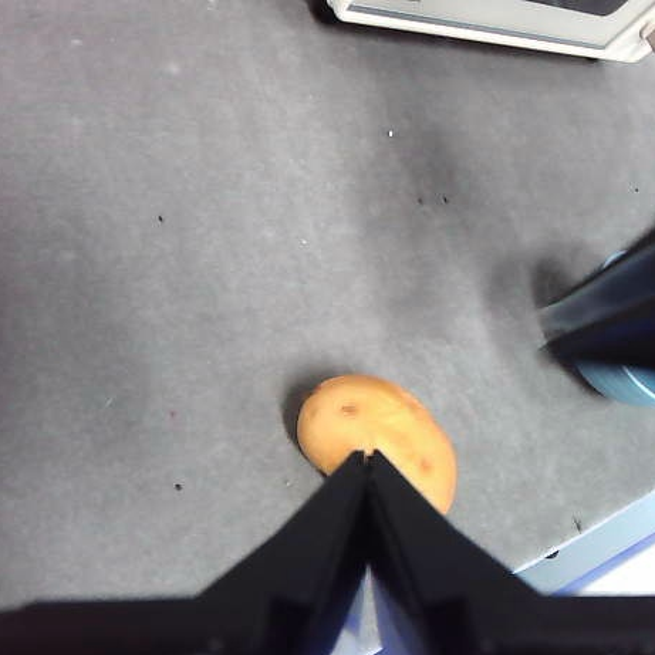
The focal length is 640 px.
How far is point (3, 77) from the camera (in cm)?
33.7
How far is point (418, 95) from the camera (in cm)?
50.0
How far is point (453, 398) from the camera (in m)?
0.419
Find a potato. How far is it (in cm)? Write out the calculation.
Location: (353, 412)
Edges: (302, 408), (455, 460)
Size in pixels = sqrt((455 - 302)^2 + (460 - 408)^2) = 162 px
True size: about 9.1 cm
Distance = focal length * true size / size in pixels = 640 * 9.1 / 162 = 36.0 cm
